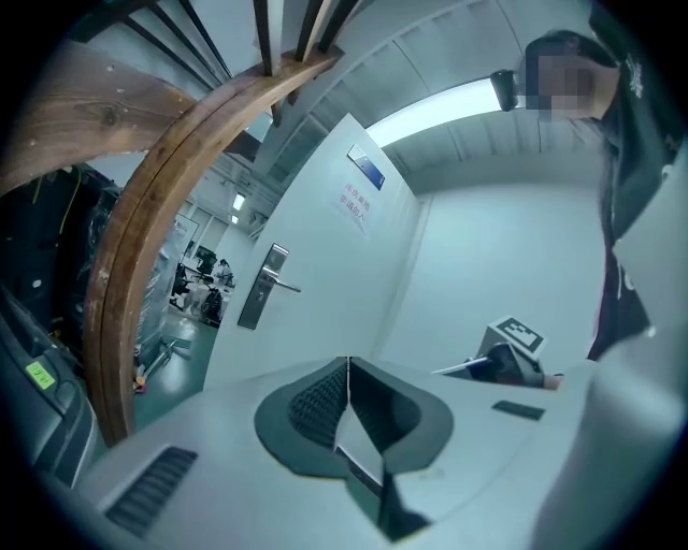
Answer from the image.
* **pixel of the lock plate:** [262, 287]
